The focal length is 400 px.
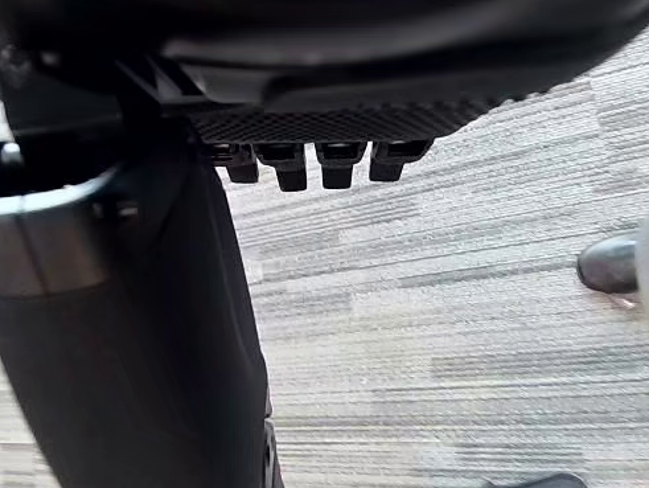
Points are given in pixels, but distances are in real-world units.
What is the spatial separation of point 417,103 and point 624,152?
1.918 feet

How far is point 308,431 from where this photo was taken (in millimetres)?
602

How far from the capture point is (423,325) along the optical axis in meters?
0.57

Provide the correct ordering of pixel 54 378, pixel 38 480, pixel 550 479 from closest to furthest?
1. pixel 54 378
2. pixel 550 479
3. pixel 38 480

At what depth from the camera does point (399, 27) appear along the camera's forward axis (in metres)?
0.05

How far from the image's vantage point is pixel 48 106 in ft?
0.15

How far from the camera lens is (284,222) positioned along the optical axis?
24.88 inches

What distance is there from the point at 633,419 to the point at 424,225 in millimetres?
335

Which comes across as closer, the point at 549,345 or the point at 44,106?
the point at 44,106

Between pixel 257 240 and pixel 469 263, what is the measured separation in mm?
320

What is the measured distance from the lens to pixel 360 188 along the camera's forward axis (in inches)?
23.73

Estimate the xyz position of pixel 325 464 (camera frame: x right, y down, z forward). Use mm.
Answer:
(2, 328, 593)

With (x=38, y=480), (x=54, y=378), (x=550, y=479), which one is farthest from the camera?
(x=38, y=480)

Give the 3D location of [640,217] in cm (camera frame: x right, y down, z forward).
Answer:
(38.1, -3.2, 51.0)

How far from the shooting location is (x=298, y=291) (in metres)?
0.62

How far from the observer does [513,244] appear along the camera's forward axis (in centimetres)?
54.5

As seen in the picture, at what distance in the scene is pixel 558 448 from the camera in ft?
1.69

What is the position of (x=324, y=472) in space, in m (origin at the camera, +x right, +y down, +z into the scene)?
(0.000, 0.340, 0.593)

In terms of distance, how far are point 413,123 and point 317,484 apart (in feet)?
2.12

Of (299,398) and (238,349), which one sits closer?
(238,349)

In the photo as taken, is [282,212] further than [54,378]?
Yes

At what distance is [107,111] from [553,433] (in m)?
0.62

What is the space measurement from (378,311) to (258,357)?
51.7 cm
